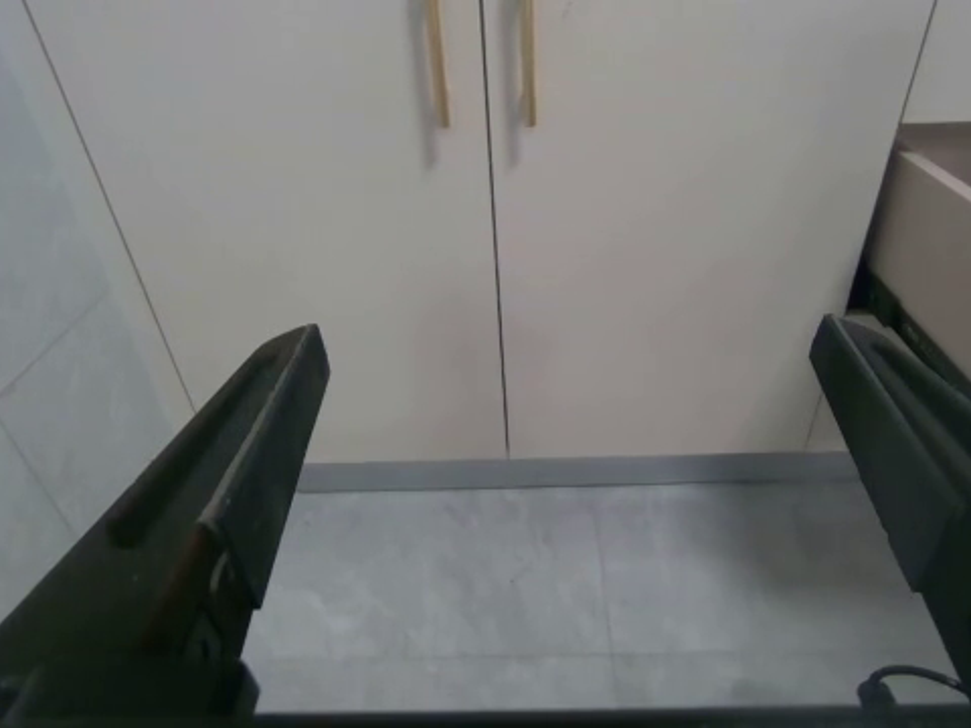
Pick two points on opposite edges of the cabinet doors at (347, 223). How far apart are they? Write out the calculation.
Physical span ~ 40.0 cm
Edge pixels: (125, 236), (492, 216)
Span in the image = sqrt((492 - 125)**2 + (236 - 216)**2) = 368 px
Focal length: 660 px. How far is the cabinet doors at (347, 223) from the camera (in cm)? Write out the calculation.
Distance = focal length * physical span / span in the image = 660 * 40.0 / 368 = 71.7 cm
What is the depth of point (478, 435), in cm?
89.9
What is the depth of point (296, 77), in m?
0.62
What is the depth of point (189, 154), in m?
0.66
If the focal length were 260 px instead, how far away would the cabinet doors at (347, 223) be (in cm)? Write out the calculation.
Distance = focal length * physical span / span in the image = 260 * 40.0 / 368 = 28.3 cm
